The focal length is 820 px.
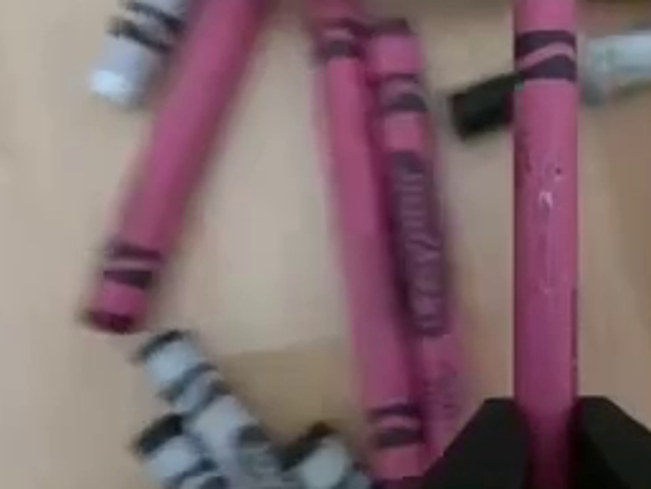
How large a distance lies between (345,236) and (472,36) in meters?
0.04

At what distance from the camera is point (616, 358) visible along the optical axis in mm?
125

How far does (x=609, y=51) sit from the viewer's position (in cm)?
12.3

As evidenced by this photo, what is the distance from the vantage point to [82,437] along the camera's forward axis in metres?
0.14

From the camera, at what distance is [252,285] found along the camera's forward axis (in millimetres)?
138

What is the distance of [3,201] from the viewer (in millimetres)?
148

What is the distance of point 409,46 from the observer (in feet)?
0.42

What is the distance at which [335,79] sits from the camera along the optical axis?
13.1 cm

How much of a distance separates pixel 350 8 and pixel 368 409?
0.06 metres

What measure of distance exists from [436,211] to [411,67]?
2.3 centimetres

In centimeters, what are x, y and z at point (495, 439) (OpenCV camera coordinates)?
(1.9, 2.1, 8.8)

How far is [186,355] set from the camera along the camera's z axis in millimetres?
134

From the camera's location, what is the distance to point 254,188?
13.9 cm

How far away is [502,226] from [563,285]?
31 millimetres

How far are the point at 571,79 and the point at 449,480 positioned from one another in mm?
53

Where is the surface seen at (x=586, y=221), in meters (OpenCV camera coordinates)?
(0.042, -0.004, 0.128)

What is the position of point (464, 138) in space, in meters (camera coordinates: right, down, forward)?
(0.022, -0.017, 0.131)

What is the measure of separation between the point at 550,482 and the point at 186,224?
0.243 ft
